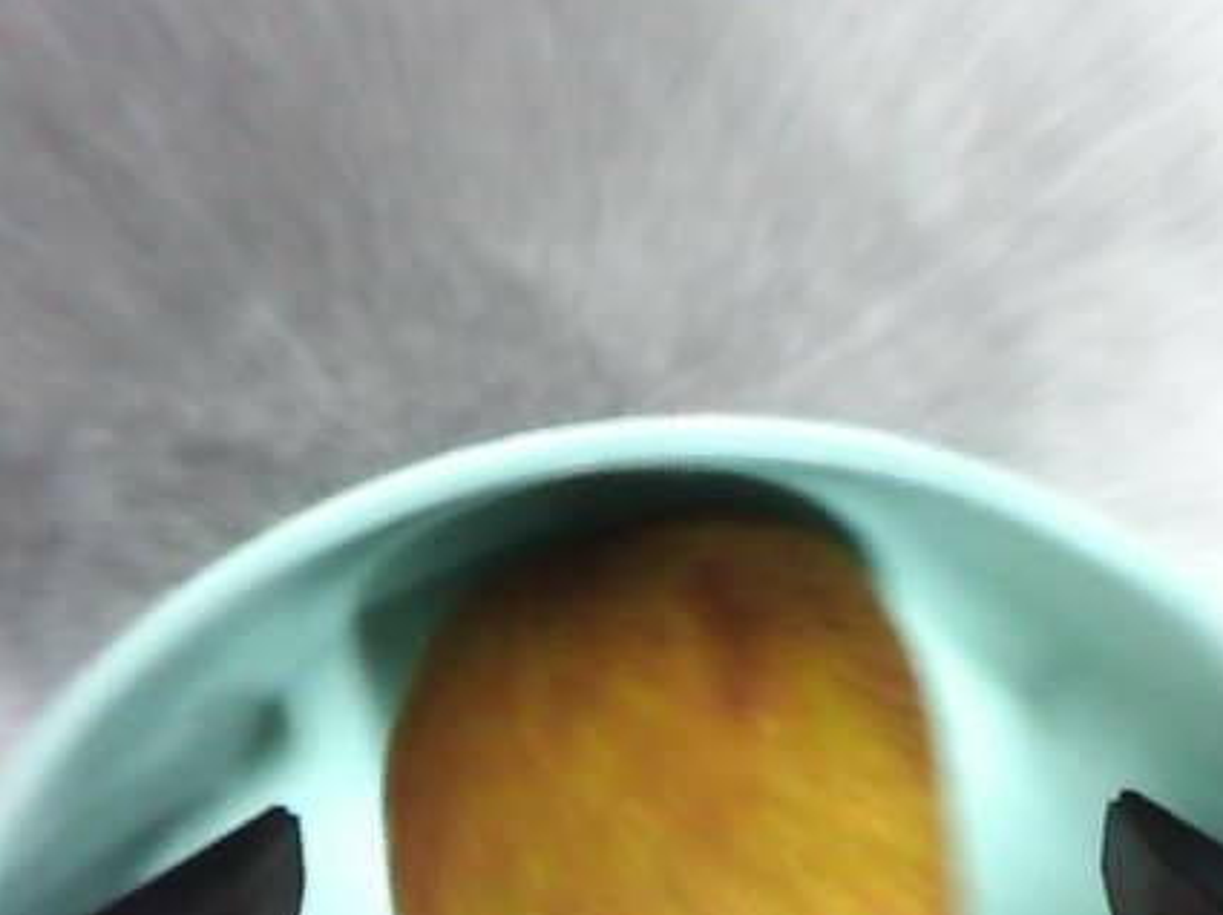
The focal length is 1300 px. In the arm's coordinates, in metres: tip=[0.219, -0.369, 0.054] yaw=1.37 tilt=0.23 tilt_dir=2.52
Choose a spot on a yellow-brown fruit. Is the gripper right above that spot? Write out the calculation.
Yellow-brown fruit: pixel (674, 838)
Where the gripper would land: (719, 836)
Error right in the picture ≈ -0.005 m
Error up in the picture ≈ 0.003 m
Picture right, in the arm's axes = (cos(yaw), sin(yaw)) = (cos(1.37), sin(1.37)) = (0.199, 0.980)
Picture up, in the arm's axes = (-sin(yaw), cos(yaw)) = (-0.980, 0.199)
Move = error right × picture right + error up × picture up = -0.005 × (0.199, 0.980) + 0.003 × (-0.980, 0.199) = (-0.004, -0.004) m
Target = tip + move = (0.219, -0.369) + (-0.004, -0.004) = (0.215, -0.373) m
Distance to move = √((-0.004)² + (-0.004)²) = 0.006 m
Lined up (within 0.02 m)? 0.006 < 0.02, so yes
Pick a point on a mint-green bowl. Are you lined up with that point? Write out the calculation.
Mint-green bowl: pixel (1120, 666)
Where the gripper would land: (719, 836)
Error right in the picture ≈ 0.051 m
Error up in the picture ≈ 0.007 m
Picture right, in the arm's axes = (cos(yaw), sin(yaw)) = (cos(1.37), sin(1.37)) = (0.199, 0.980)
Picture up, in the arm's axes = (-sin(yaw), cos(yaw)) = (-0.980, 0.199)
Move = error right × picture right + error up × picture up = 0.051 × (0.199, 0.980) + 0.007 × (-0.980, 0.199) = (0.003, 0.051) m
Target = tip + move = (0.219, -0.369) + (0.003, 0.051) = (0.222, -0.318) m
Distance to move = √(0.003² + 0.051²) = 0.051 m
Lined up (within 0.02 m)? 0.051 ≥ 0.02, so no
